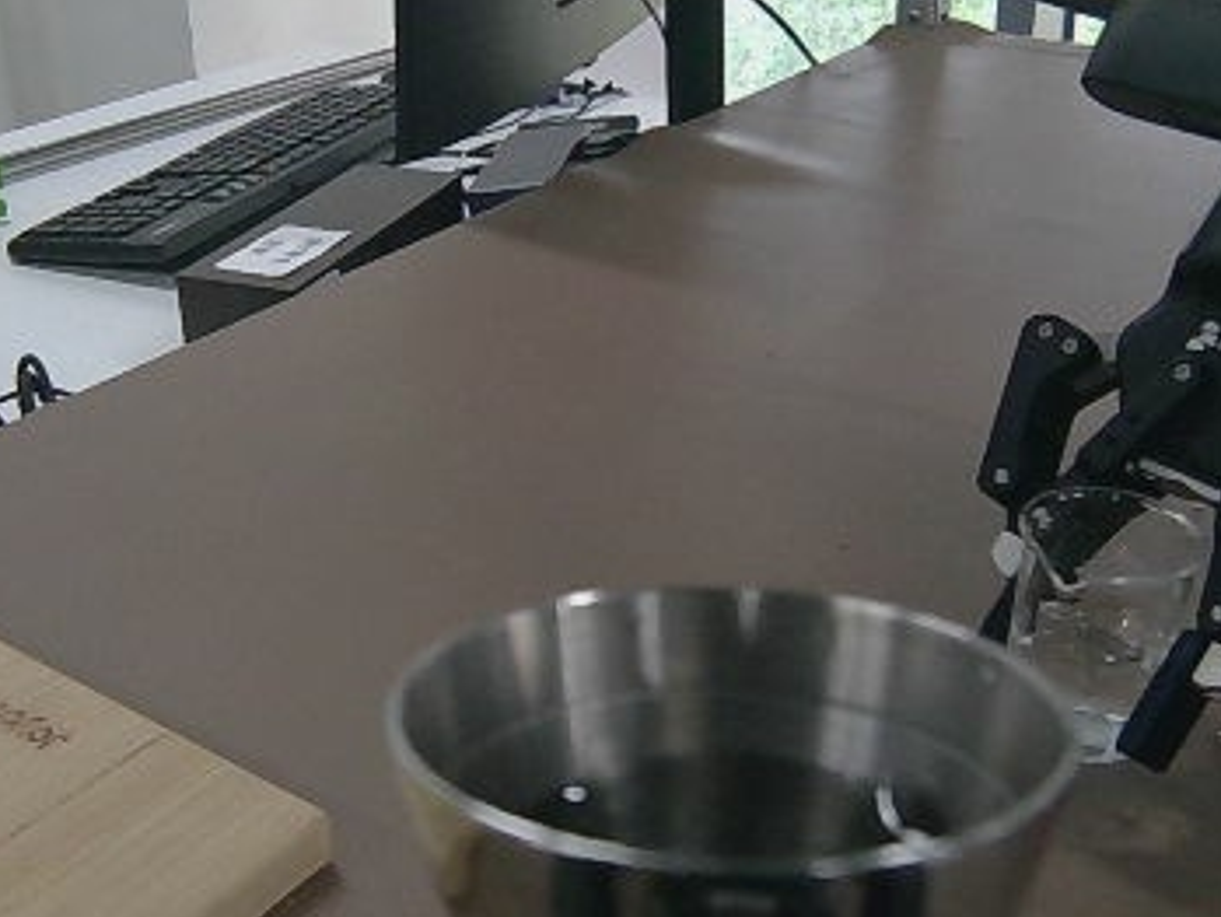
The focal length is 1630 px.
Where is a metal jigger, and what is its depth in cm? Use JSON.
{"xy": [729, 824], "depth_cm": 24.3}
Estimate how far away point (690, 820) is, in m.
0.244
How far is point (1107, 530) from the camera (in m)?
0.422
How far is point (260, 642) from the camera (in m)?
0.544
